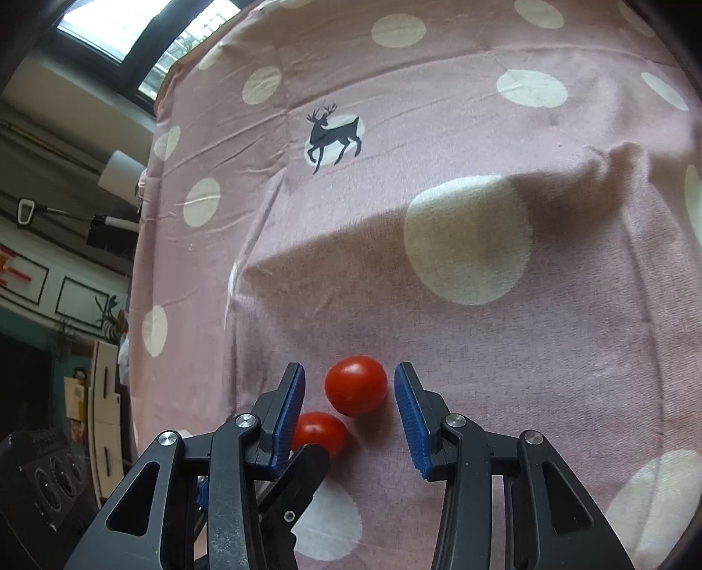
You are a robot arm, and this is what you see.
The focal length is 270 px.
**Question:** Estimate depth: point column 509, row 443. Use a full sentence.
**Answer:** Point column 509, row 443 lies at roughly 6.8cm from the camera.

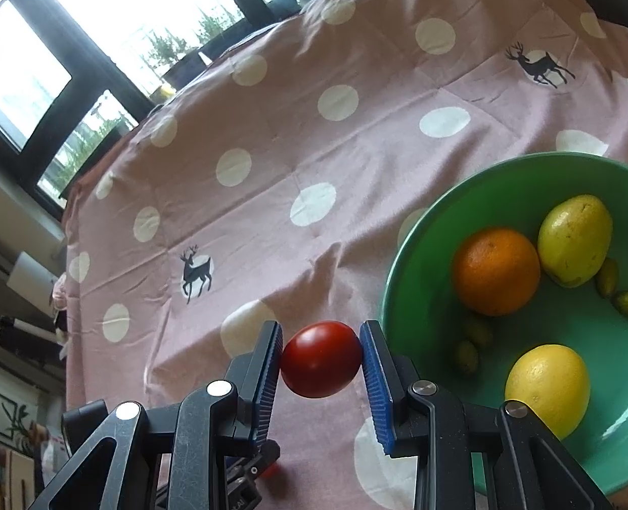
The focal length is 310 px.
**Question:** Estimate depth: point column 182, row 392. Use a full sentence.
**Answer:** Point column 182, row 392 lies at roughly 29.3cm from the camera.

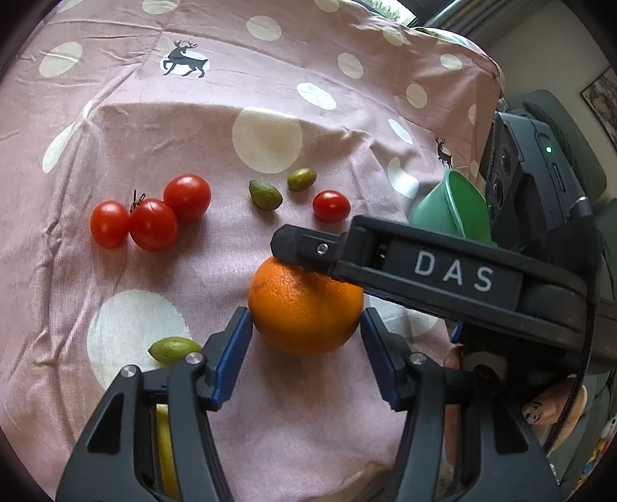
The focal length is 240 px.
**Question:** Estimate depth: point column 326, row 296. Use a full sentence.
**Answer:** Point column 326, row 296 lies at roughly 10.5cm from the camera.

